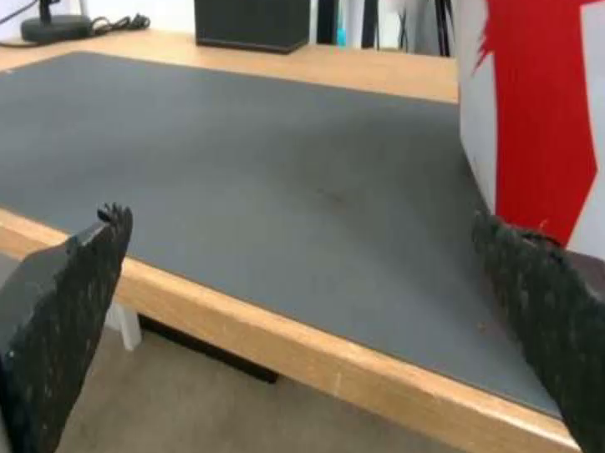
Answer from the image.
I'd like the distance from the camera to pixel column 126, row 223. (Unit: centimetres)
11.6 cm
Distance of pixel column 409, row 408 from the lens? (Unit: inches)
9.1 in
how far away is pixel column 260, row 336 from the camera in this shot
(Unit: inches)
9.7 in
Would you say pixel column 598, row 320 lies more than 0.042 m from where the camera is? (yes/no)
yes
